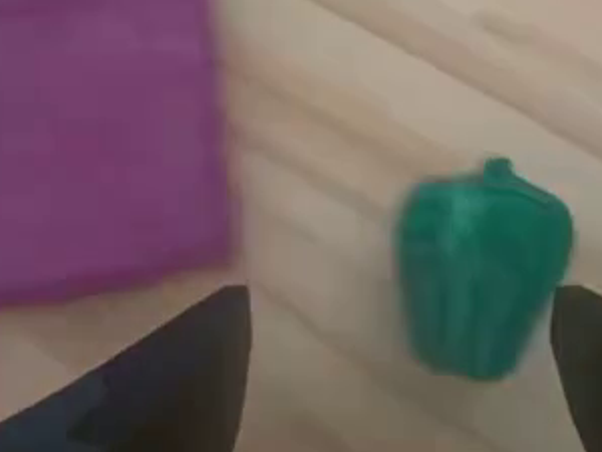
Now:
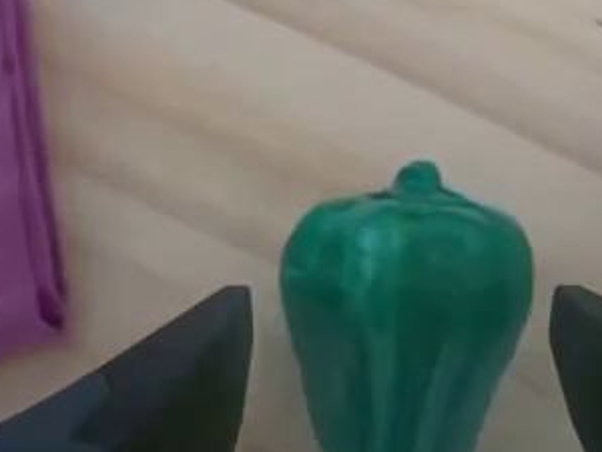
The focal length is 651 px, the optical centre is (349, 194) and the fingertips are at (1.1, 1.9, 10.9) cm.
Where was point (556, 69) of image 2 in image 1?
out of view
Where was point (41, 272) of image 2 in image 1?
[223, 210]
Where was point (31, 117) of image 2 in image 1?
[217, 101]
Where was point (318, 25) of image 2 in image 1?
[428, 51]
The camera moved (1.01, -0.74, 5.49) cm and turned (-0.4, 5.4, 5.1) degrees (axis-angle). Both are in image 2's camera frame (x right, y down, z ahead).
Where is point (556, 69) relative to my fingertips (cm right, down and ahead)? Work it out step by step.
In image 1: out of view, so can't triangulate
Estimated depth ≈ 17.1 cm
Right of the camera = (x - centre x) × depth / focal length = (556 - 349) × 17.1 / 651 = 5.4 cm
Down from the camera = (y - centre y) × depth / focal length = (69 - 194) × 17.1 / 651 = -3.3 cm
From the fingertips = (right, down, depth) - fingertips = (5.4, -3.3, 17.1) - (1.1, 1.9, 10.9) = (4.3, -5.2, 6.2) cm
Between the fingers? no
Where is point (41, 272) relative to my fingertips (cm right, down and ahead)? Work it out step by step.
In image 1: (223, 210)
Lens distortion: small
Corrected for the turn = (223, 210) rotated by (0.4, -5.4, -5.1) degrees = (160, 220)
Disparity in x = 160 - 41 = 119 px
Pixels from centre = 160 - 349 = -189 px
Depth = (focal length × move right - pixels from centre × move ahead) / disparity = (651 × 1.01 - (-189) × 5.49) / 119 = (657.51 - (-1037.61)) / 119 = 1695.12 / 119 = 14.2 cm
Right of the camera = (x - centre x) × depth / focal length = (41 - 349) × 14.2 / 651 = -6.7 cm
Down from the camera = (y - centre y) × depth / focal length = (272 - 194) × 14.2 / 651 = 1.7 cm
From the fingertips = (right, down, depth) - fingertips = (-6.7, 1.7, 14.2) - (1.1, 1.9, 10.9) = (-7.8, -0.2, 3.3) cm
Between the fingers? no
